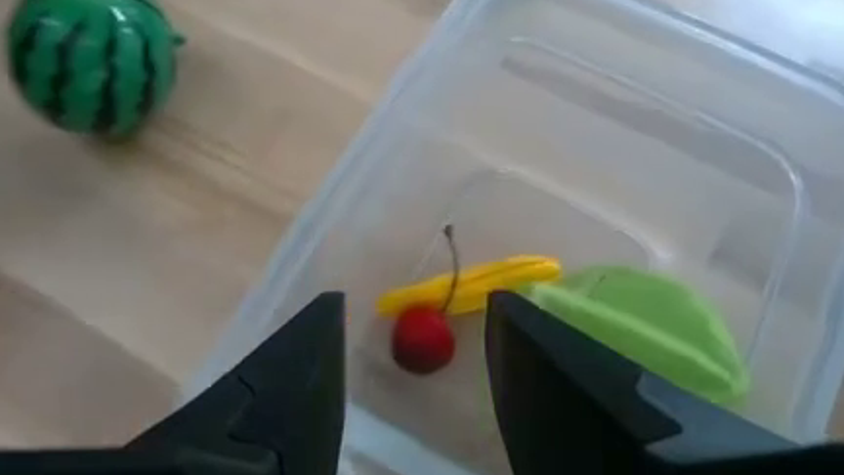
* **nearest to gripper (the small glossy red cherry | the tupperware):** small glossy red cherry
